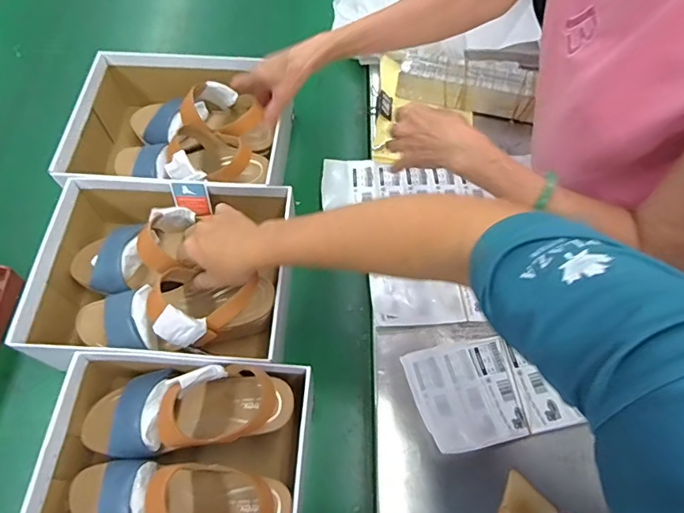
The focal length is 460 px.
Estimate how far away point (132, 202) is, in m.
0.535
